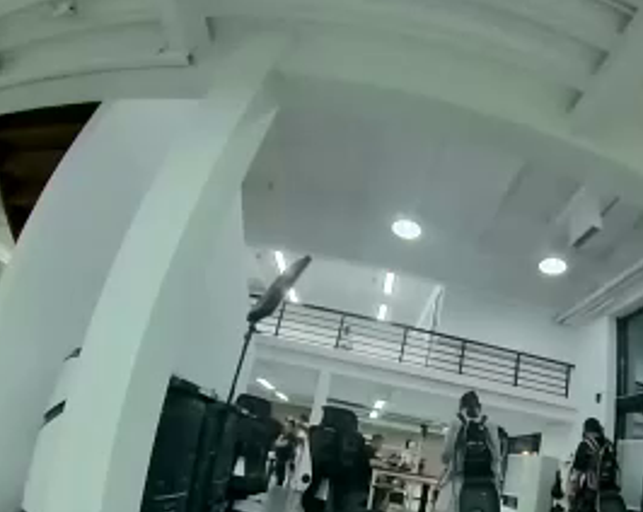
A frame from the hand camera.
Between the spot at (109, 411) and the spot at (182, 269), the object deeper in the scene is the spot at (182, 269).
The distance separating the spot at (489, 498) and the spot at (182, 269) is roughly 2.35m.
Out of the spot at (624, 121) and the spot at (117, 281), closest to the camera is the spot at (117, 281).
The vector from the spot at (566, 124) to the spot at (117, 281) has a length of 1.92m.
